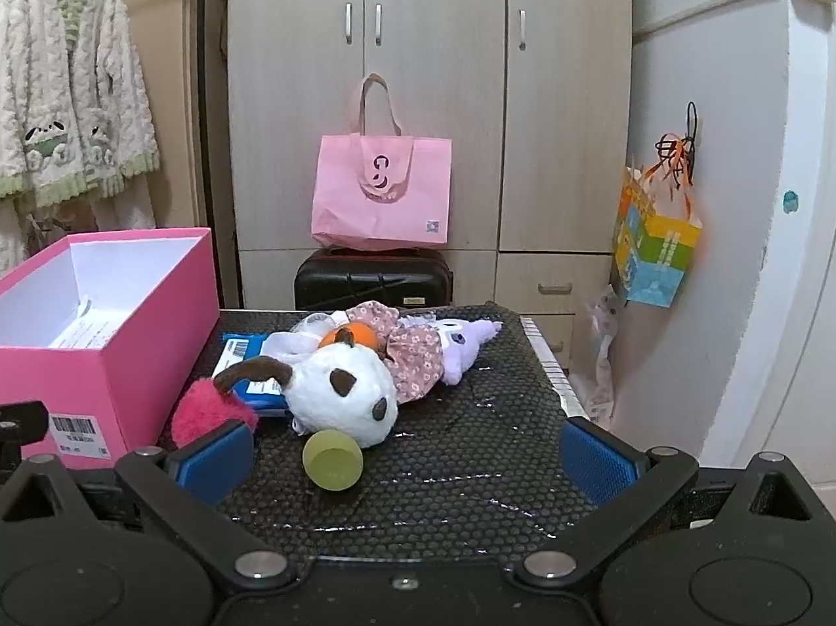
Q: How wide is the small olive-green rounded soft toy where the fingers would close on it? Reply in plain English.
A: In reality, the small olive-green rounded soft toy is 0.040 m wide.
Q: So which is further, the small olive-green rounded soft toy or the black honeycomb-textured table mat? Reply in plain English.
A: Of the pair the small olive-green rounded soft toy and the black honeycomb-textured table mat, the one farther out is the black honeycomb-textured table mat.
